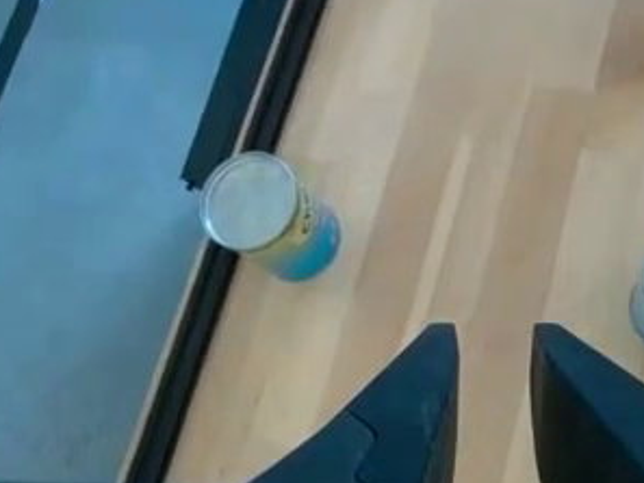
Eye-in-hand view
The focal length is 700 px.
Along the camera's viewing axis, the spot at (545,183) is 0.51 m out.
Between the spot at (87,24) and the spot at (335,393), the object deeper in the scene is the spot at (87,24).
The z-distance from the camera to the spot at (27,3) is 1.90 m.
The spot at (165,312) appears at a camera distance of 1.51 m.
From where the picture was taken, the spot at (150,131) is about 1.66 m away.
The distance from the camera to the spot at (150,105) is 1.68 m.
